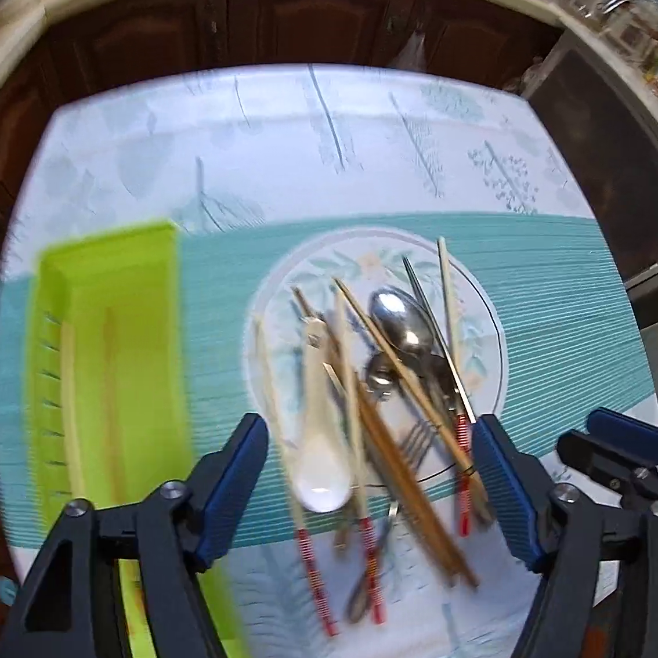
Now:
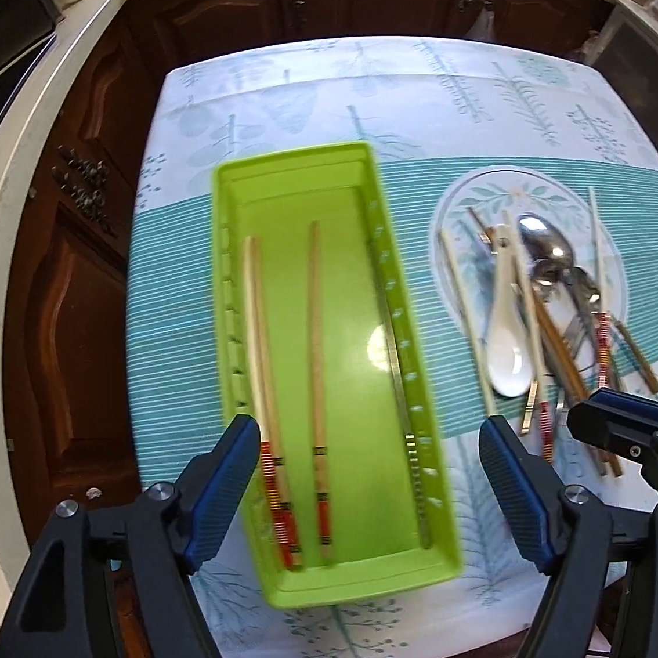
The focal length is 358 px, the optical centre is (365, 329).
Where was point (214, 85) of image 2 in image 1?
[88, 135]
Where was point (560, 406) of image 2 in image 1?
[392, 518]
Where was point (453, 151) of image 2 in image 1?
[299, 213]
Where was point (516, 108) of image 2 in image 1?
[399, 152]
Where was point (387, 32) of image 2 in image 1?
[306, 59]
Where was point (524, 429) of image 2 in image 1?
[340, 545]
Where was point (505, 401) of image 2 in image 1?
[314, 515]
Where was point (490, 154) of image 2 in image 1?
[346, 214]
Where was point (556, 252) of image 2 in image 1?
[410, 338]
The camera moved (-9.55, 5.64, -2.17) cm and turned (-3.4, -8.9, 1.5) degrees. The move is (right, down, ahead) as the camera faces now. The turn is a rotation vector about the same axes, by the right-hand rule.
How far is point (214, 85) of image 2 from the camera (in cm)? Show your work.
Same point in image 1: (88, 135)
Lens distortion: too large to triangulate
Depth ~ 30.9 cm
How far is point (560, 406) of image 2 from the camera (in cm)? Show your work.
Same point in image 1: (392, 518)
Lens distortion: too large to triangulate
Depth ~ 24.3 cm
